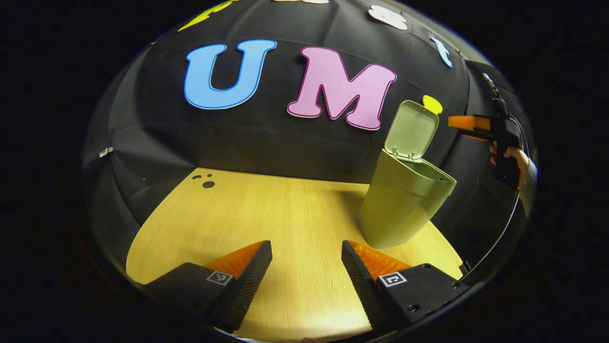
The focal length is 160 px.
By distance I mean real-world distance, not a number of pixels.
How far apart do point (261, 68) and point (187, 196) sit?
22.33 inches

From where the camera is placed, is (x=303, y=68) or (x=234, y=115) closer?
(x=303, y=68)

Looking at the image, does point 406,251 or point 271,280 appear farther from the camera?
point 406,251

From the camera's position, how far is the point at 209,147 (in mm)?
508

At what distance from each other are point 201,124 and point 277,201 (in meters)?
0.430

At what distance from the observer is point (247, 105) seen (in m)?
0.423

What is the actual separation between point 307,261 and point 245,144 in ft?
1.573

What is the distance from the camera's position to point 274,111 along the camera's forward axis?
452 mm

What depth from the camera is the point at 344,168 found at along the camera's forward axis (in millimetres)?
634

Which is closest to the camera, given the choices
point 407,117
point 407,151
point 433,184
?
point 433,184

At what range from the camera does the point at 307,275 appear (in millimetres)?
282

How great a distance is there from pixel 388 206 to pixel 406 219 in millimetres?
65

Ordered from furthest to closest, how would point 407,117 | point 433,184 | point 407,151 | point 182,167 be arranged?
point 182,167 > point 407,151 > point 407,117 > point 433,184

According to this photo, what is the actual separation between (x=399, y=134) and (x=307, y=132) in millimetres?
306

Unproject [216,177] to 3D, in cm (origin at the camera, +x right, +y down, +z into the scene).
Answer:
(-39.2, 1.4, 59.5)

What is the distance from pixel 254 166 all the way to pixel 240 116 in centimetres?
23.6

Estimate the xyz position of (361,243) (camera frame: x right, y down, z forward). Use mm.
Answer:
(167, 230, 391)

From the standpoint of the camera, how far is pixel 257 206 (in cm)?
48.1

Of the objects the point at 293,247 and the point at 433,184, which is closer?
the point at 433,184

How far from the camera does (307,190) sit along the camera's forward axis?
619mm

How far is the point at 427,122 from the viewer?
336 millimetres

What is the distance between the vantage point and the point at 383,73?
370 mm

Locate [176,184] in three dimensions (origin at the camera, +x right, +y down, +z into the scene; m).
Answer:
(-0.568, 0.047, 0.496)
